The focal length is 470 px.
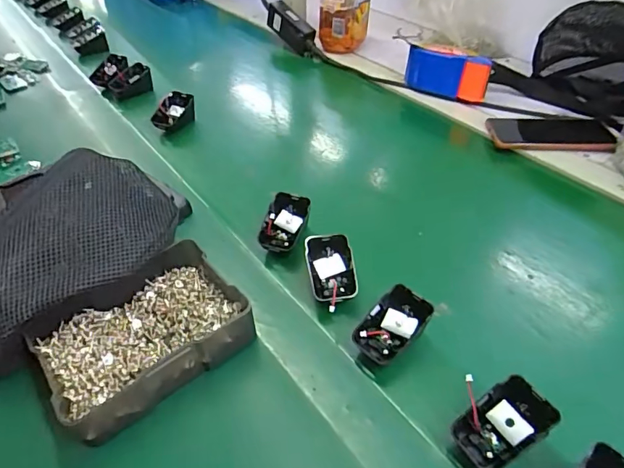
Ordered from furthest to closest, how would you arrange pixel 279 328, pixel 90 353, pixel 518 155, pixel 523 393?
pixel 518 155 > pixel 279 328 > pixel 90 353 > pixel 523 393

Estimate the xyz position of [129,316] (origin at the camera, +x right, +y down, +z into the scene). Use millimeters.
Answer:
(-169, 76, 430)

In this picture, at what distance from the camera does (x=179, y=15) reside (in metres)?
1.18

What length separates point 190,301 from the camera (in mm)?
433

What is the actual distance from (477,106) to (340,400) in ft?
1.78

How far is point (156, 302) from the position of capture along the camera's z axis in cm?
43.9

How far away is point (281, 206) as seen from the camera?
1.705 feet

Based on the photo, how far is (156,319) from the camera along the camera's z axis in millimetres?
433

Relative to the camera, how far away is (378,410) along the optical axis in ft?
1.20

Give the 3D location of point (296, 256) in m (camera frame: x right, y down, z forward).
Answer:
(-0.017, 0.024, 0.504)

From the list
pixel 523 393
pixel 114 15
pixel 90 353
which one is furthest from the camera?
pixel 114 15

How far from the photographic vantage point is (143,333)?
421mm

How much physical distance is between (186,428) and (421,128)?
0.56 meters

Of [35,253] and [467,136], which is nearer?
[35,253]

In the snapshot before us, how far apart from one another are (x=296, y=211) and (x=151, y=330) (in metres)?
0.19

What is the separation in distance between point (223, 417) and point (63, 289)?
0.17 metres

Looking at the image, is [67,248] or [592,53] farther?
[592,53]

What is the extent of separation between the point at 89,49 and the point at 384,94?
60.2 centimetres

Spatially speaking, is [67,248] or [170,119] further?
[170,119]

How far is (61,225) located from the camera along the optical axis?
41.4cm

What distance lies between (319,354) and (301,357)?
1.7cm

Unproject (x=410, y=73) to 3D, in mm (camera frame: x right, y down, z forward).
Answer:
(165, -269, 780)

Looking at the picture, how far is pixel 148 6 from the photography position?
122.6cm
